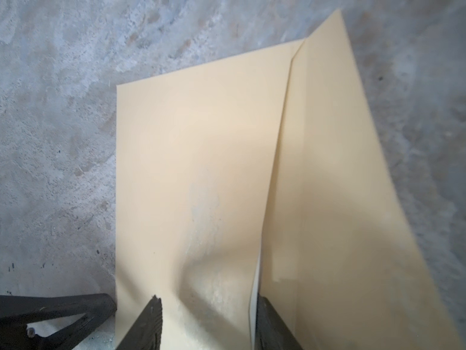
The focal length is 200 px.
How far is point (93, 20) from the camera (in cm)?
13.9
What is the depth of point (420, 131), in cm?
7.3
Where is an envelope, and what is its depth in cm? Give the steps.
Position in the image: (256, 201)
Edge pixels: (116, 282), (393, 187)
Apparent size = sqrt((393 - 116)^2 + (282 - 187)^2) = 293 px
Physical size ≈ 15.3 cm
Distance from the camera = focal length * physical size / apparent size = 200 * 15.3 / 293 = 10.4 cm
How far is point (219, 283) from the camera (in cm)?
10.3
